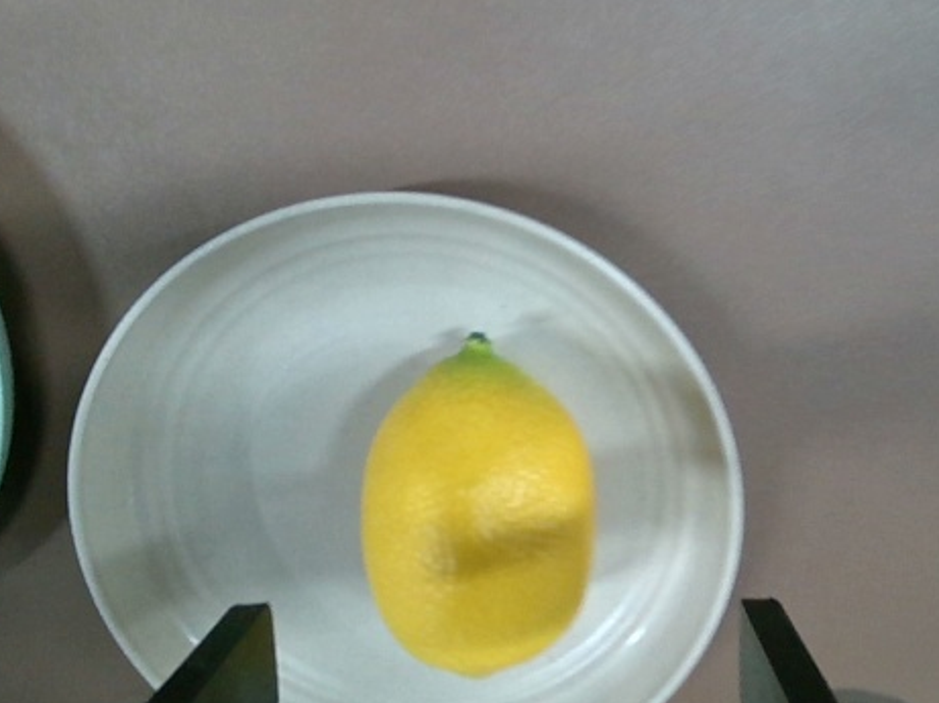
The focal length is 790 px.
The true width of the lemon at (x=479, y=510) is 0.06 m.
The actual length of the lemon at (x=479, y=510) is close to 0.09 m.
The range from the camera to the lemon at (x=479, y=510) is 0.19 m.
